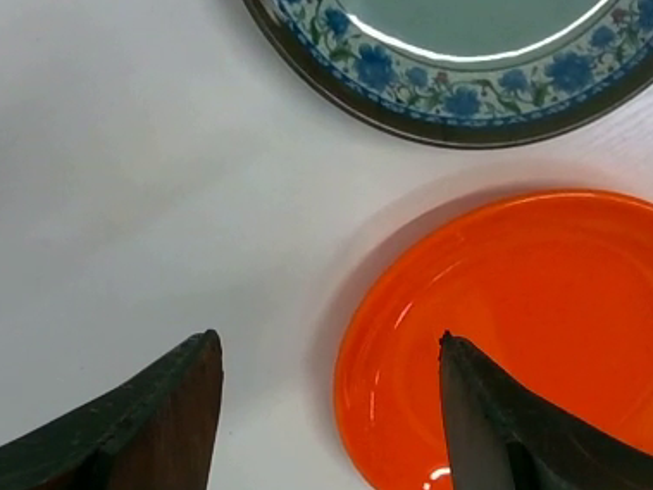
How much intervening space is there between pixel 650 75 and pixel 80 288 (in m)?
0.194

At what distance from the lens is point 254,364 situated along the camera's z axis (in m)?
0.250

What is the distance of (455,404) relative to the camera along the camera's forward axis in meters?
0.129

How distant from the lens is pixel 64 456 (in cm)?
8.3

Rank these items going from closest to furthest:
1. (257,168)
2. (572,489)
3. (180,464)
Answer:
(572,489) < (180,464) < (257,168)

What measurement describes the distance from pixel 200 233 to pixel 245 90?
0.050m

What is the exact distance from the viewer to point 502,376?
0.375 ft

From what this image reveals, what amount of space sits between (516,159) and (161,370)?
0.473ft

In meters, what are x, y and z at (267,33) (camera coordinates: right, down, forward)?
(-0.016, -0.057, 0.185)

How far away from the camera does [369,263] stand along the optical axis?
0.235 metres

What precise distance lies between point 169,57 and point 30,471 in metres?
0.150

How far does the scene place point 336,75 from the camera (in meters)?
0.194

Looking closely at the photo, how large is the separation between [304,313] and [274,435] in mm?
57

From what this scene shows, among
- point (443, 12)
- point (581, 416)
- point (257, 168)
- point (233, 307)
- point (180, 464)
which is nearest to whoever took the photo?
point (180, 464)

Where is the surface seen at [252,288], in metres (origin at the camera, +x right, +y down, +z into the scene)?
(-0.026, 0.015, 0.237)

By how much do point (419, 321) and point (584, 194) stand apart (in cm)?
7.1

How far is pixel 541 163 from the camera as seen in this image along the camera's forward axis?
222mm

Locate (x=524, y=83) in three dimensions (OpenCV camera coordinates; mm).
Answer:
(60, -49, 204)

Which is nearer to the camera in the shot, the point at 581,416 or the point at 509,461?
the point at 509,461

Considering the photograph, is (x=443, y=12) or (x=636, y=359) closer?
(x=443, y=12)

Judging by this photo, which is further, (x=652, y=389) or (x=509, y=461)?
(x=652, y=389)

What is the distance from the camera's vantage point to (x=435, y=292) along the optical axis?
23.3 centimetres

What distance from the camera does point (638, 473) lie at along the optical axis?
71 millimetres
